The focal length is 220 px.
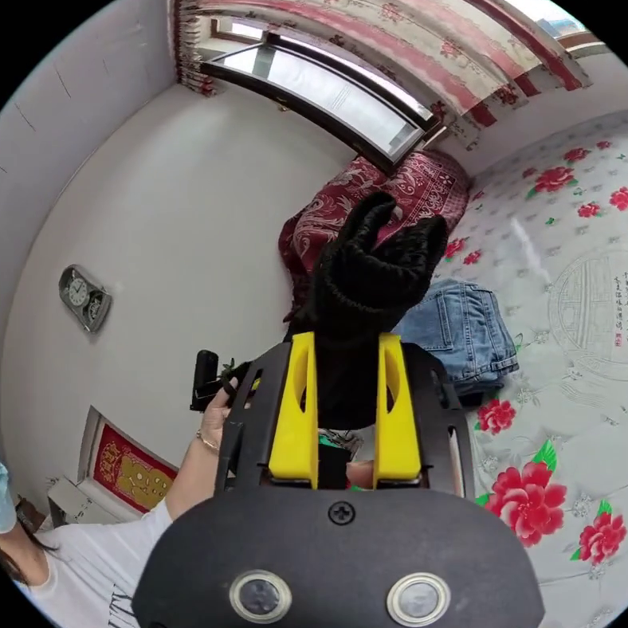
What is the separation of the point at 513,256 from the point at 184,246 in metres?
1.686

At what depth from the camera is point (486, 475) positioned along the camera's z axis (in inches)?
10.59

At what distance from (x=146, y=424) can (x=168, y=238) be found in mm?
1231

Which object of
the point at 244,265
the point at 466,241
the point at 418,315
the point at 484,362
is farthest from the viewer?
the point at 244,265

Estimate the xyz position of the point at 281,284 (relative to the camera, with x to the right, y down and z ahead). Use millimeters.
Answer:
(-214, -193, 1476)

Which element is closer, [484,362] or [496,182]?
[484,362]

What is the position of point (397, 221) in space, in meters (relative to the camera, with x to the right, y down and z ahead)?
(0.417, -0.487, 1.063)

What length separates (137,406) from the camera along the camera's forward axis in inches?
45.99

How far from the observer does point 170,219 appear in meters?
1.282

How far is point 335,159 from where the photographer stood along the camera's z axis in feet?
5.247

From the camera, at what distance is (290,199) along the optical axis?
1516 millimetres

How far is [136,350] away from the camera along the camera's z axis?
1.195 metres

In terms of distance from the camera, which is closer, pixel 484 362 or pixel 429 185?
pixel 484 362

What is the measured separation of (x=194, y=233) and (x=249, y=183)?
506 millimetres

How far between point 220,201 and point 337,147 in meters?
1.036

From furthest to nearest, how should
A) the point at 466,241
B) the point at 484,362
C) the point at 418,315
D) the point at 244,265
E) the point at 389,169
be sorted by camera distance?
the point at 244,265, the point at 389,169, the point at 466,241, the point at 418,315, the point at 484,362

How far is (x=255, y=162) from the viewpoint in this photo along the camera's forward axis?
1.447 metres

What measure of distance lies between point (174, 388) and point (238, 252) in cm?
96.3

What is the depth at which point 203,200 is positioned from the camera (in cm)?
134.8

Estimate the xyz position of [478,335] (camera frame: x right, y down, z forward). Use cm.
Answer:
(35.7, 3.8, 40.6)

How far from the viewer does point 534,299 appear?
15.97 inches

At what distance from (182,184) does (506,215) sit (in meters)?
1.884
